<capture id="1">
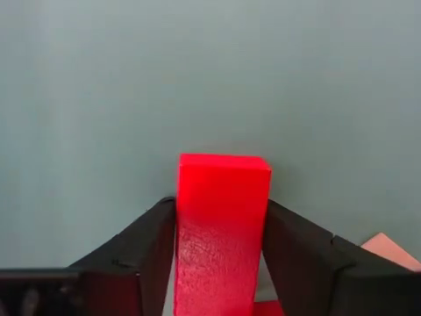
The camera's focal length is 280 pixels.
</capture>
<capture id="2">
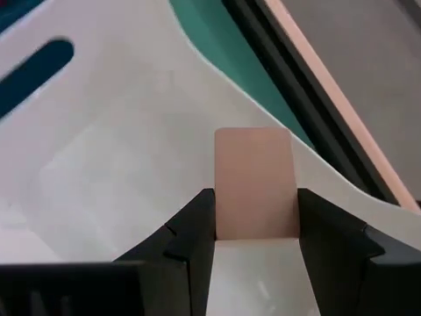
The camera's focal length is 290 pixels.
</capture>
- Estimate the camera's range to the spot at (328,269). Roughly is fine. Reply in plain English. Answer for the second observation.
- It's roughly 76 mm from the lens.
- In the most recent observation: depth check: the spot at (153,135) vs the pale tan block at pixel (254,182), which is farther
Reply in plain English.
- Probably the spot at (153,135).
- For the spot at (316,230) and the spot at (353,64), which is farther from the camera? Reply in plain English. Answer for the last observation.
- The spot at (353,64) is the farther one.
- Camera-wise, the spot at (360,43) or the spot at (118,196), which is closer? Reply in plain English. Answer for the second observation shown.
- The spot at (118,196) is closer to the camera.
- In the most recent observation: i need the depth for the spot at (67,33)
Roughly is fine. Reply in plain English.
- Its depth is about 127 mm.
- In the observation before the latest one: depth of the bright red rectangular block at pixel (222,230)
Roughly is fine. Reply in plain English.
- 96 mm from the camera.
